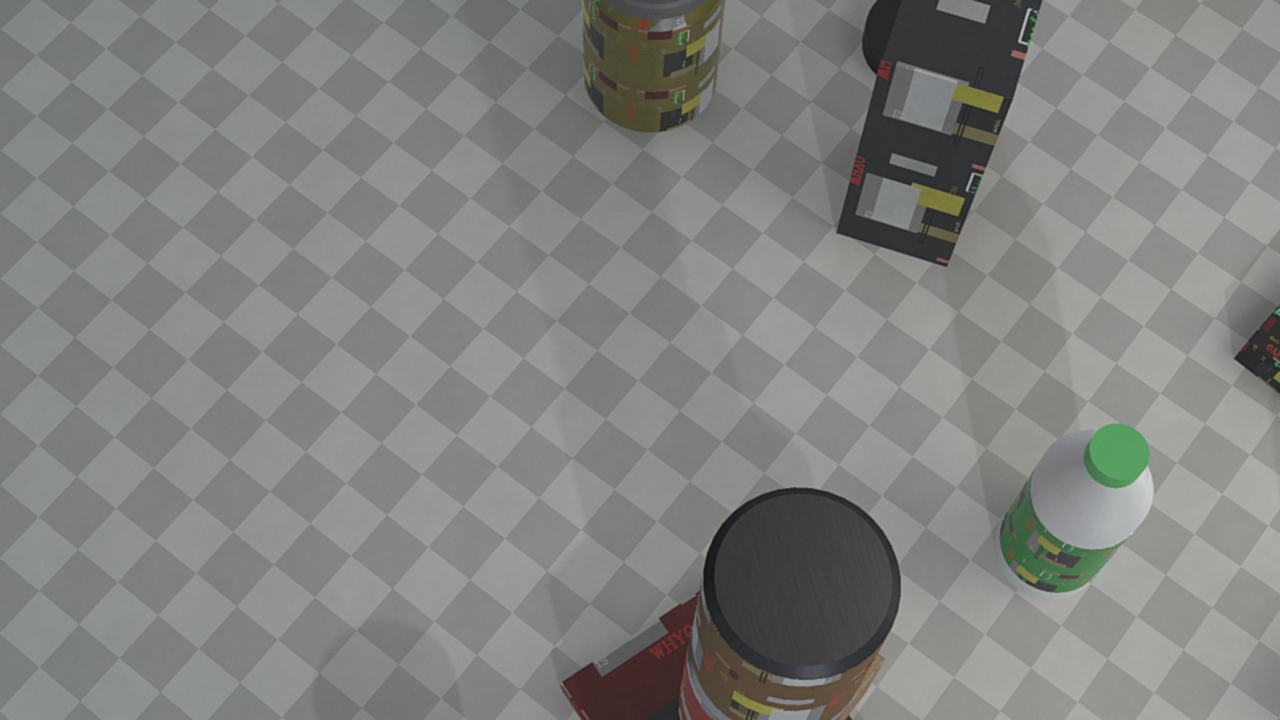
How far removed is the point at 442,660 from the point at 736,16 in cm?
45.8

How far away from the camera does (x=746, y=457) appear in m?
1.127

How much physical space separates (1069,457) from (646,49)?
340 mm

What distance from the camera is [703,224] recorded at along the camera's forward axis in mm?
1185

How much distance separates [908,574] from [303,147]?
456 millimetres

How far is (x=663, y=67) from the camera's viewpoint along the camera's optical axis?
3.708 ft

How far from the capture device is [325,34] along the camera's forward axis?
4.040ft

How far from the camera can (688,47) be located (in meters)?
1.118

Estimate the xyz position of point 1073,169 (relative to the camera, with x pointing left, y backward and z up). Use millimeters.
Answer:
(-272, -1205, 120)

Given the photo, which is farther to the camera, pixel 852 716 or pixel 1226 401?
pixel 1226 401

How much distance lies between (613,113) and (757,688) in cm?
54.5

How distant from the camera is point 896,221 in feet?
3.756

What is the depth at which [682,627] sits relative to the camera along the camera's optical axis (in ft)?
3.517

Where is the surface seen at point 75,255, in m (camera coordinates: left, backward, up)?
(0.344, -1.169, 0.064)

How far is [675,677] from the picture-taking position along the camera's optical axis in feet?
3.481
